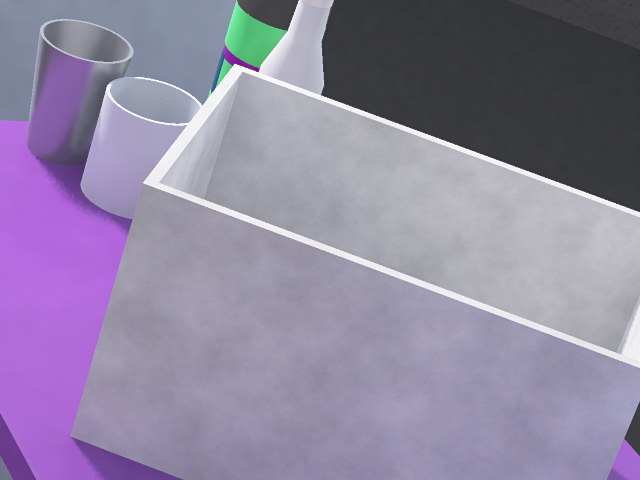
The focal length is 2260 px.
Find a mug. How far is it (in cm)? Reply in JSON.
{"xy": [133, 139], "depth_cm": 199.2}
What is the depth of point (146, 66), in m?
2.566
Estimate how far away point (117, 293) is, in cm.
163.9
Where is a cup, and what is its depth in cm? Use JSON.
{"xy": [72, 87], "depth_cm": 203.3}
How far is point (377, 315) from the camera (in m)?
1.600
